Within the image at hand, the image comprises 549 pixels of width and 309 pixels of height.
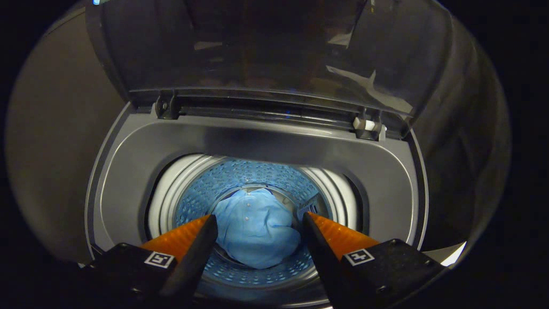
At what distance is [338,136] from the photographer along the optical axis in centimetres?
15.8

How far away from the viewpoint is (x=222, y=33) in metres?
0.098

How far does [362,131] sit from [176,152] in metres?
0.215

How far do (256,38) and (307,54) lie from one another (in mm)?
42

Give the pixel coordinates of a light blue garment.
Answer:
[256, 227]

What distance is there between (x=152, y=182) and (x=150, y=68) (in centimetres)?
15.6

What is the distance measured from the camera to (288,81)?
13.9cm

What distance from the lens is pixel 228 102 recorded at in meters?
0.165

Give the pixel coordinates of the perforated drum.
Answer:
(246,174)

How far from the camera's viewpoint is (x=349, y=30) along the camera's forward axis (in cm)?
8.8

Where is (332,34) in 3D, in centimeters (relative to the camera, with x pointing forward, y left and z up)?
(9.4, -4.6, 10.0)

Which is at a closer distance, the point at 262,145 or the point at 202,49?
the point at 202,49

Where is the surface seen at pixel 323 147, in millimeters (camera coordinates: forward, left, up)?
(168, -48, 8)

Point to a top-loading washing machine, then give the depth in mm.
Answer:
(256, 145), 178 mm

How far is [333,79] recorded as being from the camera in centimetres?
13.1

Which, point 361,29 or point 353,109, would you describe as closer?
point 361,29

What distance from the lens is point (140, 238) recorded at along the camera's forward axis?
0.136 meters

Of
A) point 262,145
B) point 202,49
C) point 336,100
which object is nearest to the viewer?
point 202,49

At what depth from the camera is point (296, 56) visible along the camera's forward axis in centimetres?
11.7

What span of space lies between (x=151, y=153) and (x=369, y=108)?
24.9cm
